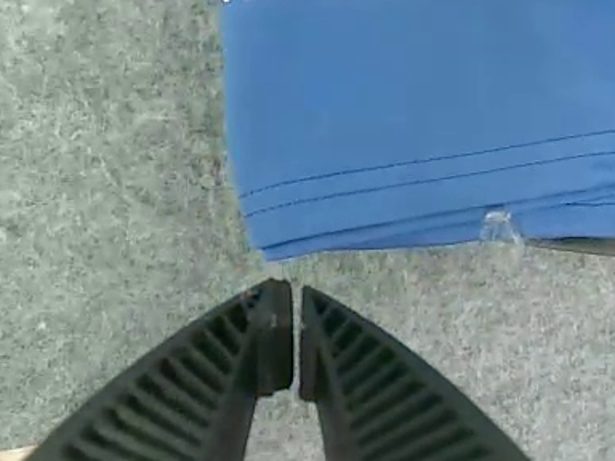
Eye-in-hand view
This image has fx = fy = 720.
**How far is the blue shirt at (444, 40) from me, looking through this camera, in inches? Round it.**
Approximately 9 inches.

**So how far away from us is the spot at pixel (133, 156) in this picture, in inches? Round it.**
Maybe 10 inches.

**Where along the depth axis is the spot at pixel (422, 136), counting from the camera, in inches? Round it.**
Roughly 9 inches from the viewpoint.

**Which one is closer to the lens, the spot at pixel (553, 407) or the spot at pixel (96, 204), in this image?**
The spot at pixel (96, 204) is closer to the camera.

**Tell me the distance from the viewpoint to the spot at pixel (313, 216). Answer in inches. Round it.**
That's 8 inches.

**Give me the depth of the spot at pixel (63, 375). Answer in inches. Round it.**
I'd say 10 inches.

